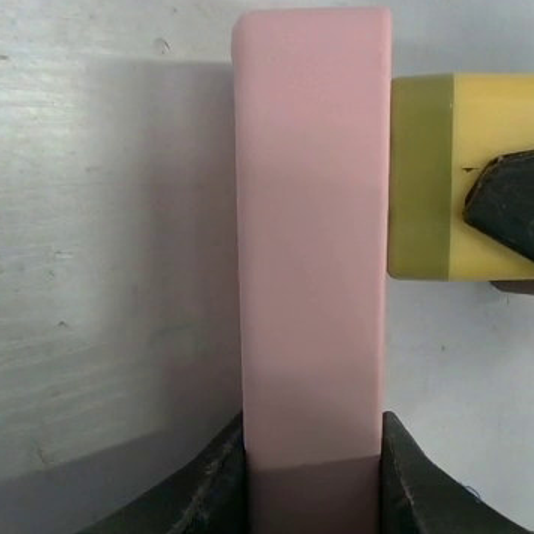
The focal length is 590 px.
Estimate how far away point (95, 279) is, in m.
0.118
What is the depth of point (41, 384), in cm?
11.4
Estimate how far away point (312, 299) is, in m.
0.104
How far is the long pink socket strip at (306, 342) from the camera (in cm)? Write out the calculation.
True size ≈ 2.5 cm
Endpoints: (242, 342), (383, 342)
Apparent size = 383 - 242 = 141 px
Depth = focal length * true size / apparent size = 590 * 2.5 / 141 = 10.5 cm
